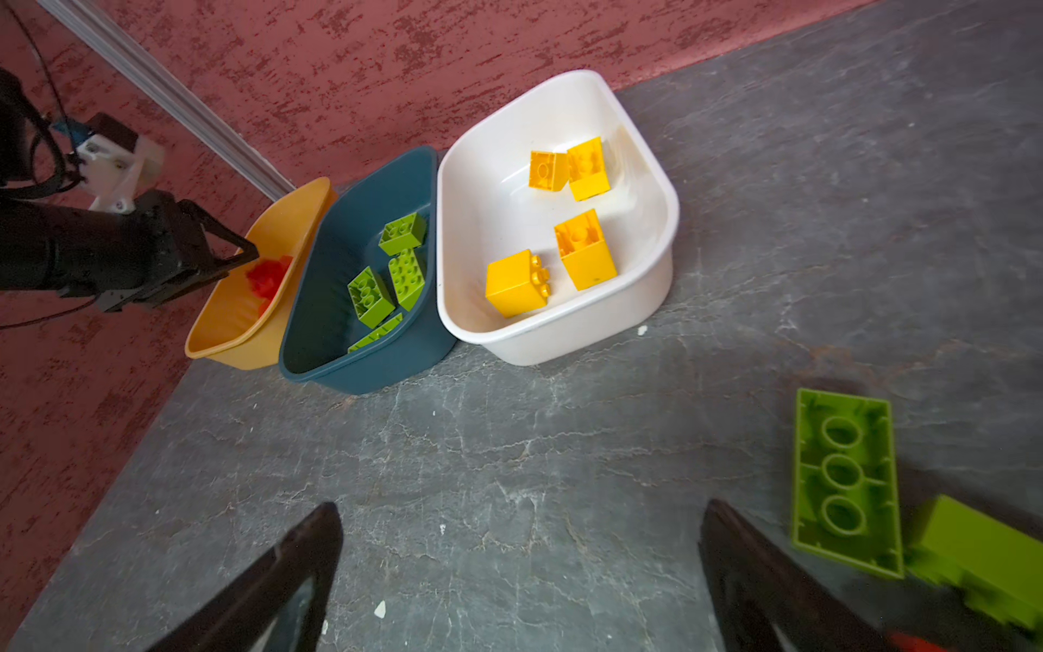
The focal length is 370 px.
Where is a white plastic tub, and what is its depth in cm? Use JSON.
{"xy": [497, 218], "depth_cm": 37.7}
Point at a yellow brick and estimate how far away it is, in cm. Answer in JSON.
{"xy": [584, 252], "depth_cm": 24.8}
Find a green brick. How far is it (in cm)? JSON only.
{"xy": [845, 478], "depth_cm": 15.7}
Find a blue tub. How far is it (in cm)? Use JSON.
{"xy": [393, 193], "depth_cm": 43.7}
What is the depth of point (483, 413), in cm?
27.3
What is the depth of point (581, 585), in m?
0.193
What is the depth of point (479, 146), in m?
0.371
